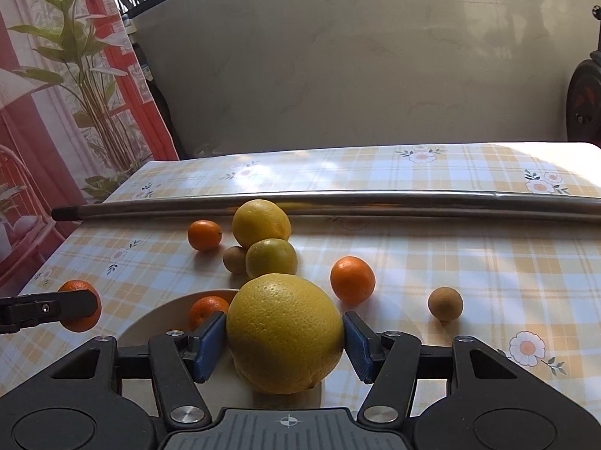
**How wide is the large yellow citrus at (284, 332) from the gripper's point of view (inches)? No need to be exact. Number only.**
2

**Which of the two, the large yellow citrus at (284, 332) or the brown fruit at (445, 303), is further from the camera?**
brown fruit

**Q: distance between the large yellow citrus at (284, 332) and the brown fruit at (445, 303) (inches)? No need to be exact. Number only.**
6

